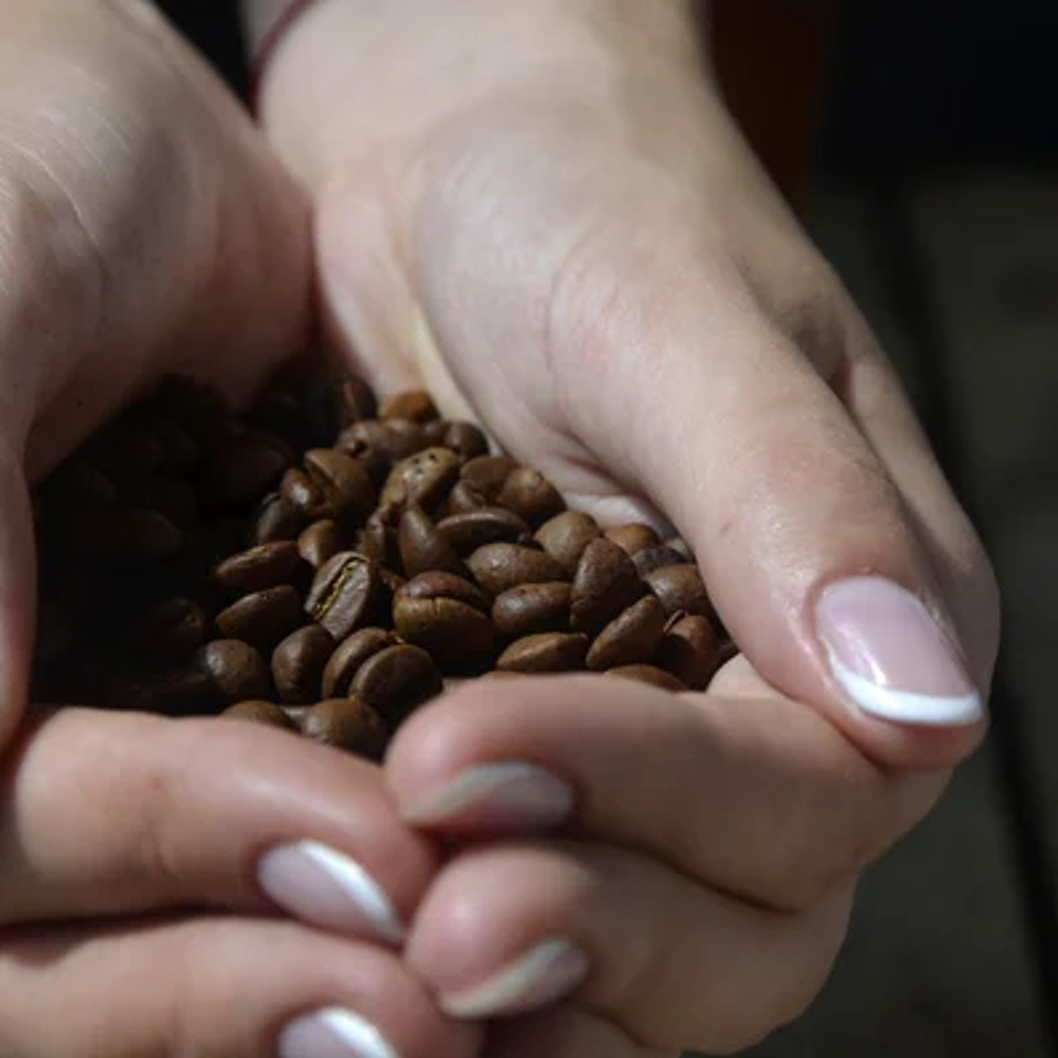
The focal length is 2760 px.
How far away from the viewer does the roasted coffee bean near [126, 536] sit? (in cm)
25.7 cm

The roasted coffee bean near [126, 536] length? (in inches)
0.4 in

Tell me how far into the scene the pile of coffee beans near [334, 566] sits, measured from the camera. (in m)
0.257 m

